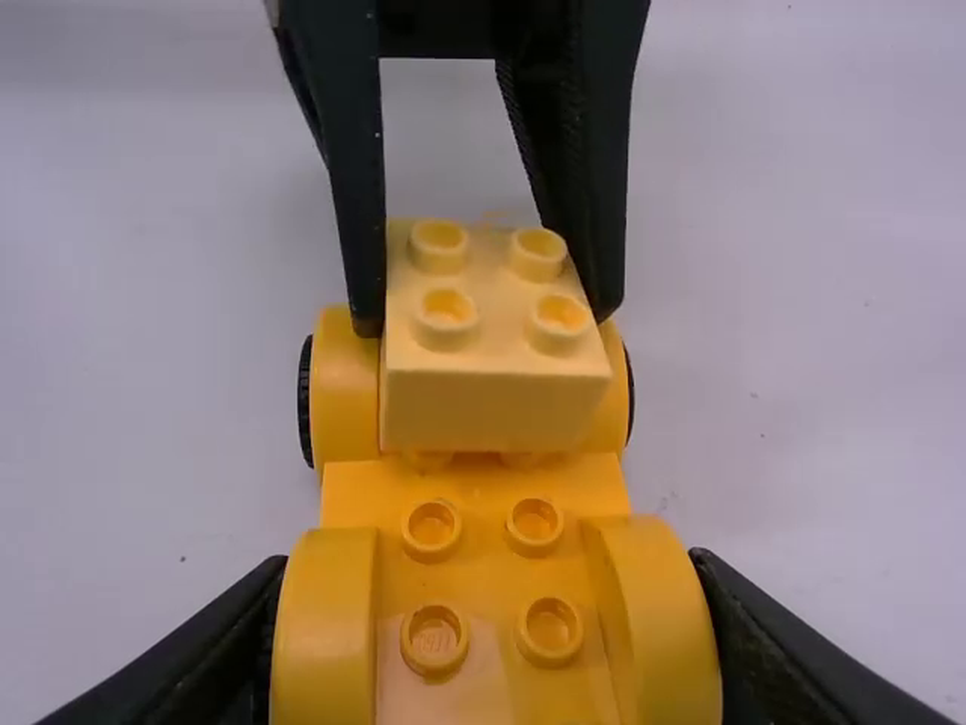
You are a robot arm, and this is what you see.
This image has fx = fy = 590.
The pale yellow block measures 3.2 cm across.
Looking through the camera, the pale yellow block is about 8.4 cm away.
